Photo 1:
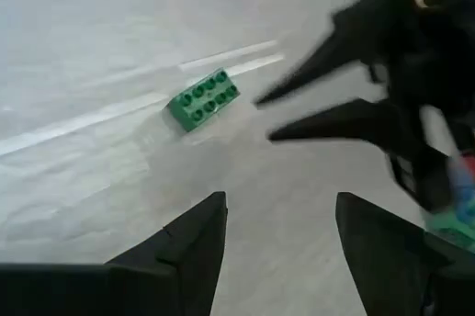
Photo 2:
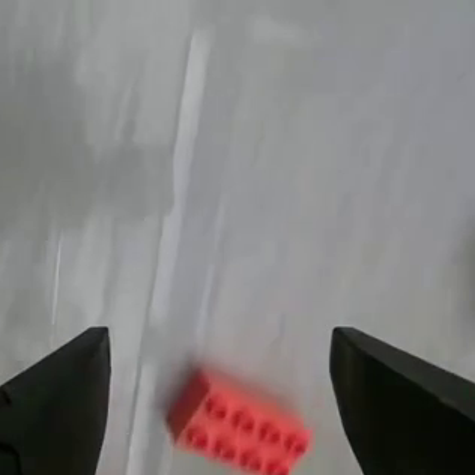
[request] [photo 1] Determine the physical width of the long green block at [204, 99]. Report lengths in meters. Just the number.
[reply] 0.031
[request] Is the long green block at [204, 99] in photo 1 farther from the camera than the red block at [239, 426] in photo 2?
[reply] Yes.
